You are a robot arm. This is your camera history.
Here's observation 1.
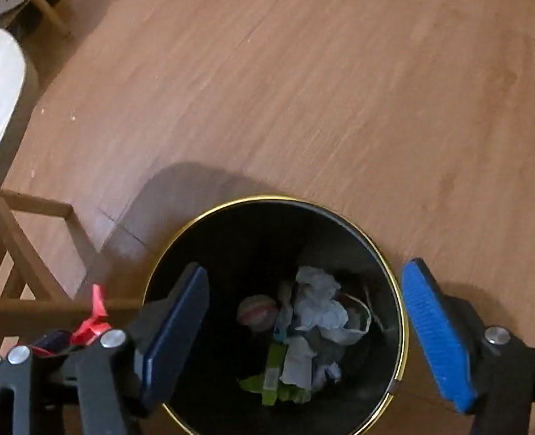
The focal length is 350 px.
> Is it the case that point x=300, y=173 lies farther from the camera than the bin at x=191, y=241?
Yes.
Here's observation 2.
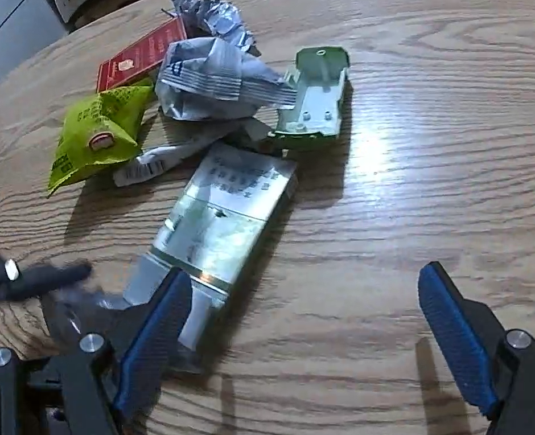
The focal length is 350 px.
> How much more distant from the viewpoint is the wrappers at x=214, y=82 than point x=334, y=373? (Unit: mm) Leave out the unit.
21
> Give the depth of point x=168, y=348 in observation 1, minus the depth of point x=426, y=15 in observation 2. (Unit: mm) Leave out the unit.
-127
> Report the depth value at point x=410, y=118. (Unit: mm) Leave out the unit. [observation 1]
587
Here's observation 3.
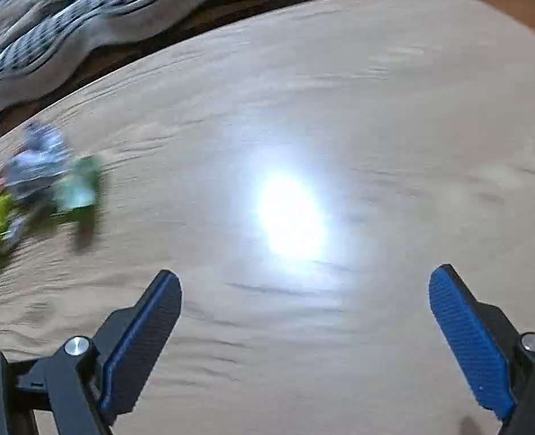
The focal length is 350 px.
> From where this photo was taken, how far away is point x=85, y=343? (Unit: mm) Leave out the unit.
76
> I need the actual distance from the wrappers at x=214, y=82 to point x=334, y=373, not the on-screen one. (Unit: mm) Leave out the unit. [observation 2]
143
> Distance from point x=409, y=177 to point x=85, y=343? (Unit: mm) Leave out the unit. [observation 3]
215
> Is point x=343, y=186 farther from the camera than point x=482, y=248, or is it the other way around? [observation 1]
point x=343, y=186
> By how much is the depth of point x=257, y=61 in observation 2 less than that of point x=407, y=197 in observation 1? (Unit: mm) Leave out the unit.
383
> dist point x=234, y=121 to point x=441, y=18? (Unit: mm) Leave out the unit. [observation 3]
282
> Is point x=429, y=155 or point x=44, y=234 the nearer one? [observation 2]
point x=429, y=155
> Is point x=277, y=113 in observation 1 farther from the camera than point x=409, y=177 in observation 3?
Yes.
